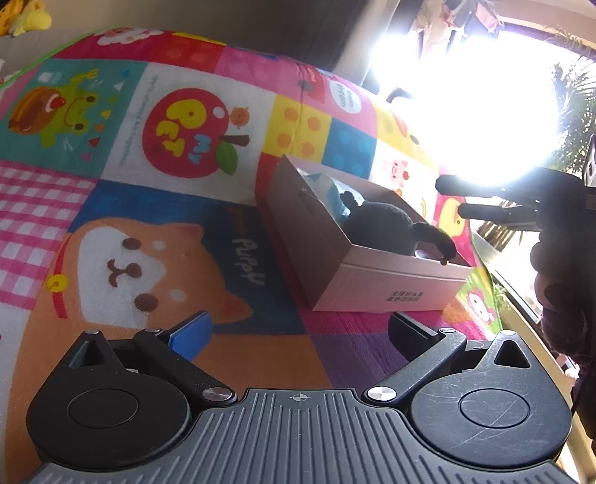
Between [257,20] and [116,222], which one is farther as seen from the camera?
[257,20]

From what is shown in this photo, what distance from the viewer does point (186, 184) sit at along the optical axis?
1.029 ft

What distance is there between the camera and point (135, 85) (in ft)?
0.93

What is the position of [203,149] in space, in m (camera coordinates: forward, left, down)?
(0.334, 0.124, -0.126)

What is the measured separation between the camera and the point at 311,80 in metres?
0.41

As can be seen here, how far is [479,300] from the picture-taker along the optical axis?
520 millimetres

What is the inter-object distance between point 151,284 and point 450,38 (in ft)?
10.22

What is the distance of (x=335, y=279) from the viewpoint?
0.694 feet

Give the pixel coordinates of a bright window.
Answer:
[484, 112]

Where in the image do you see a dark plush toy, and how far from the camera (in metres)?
(384, 223), 0.253 metres

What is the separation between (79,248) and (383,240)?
262mm

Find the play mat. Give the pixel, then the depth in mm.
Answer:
(149, 242), 212 mm

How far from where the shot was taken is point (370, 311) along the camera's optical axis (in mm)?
256

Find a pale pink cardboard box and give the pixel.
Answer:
(376, 294)

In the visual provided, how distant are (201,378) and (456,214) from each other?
0.68m

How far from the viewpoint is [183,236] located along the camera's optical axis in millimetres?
238

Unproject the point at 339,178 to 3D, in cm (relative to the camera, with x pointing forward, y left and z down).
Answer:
(38.4, -5.9, -9.6)

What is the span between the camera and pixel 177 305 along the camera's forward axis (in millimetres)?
175

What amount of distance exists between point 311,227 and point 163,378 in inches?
7.64

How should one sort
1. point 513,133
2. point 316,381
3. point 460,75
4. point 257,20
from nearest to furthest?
point 316,381, point 257,20, point 513,133, point 460,75

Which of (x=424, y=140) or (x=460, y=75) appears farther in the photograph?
(x=460, y=75)
